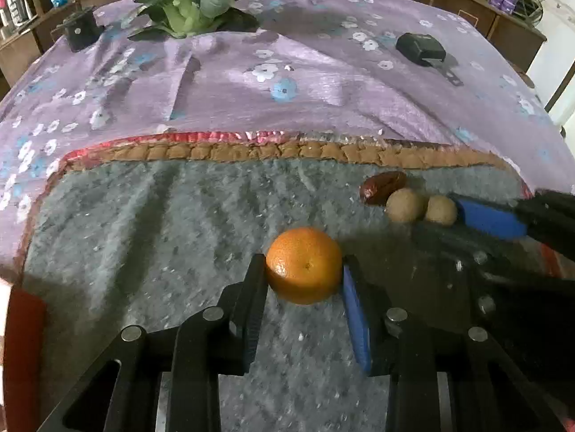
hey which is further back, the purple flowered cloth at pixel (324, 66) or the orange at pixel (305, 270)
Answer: the purple flowered cloth
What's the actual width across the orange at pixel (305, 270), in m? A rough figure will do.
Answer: 0.03 meters
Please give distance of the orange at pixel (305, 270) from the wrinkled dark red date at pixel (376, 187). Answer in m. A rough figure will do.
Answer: 0.07 meters
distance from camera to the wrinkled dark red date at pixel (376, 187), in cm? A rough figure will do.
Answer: 15 centimeters
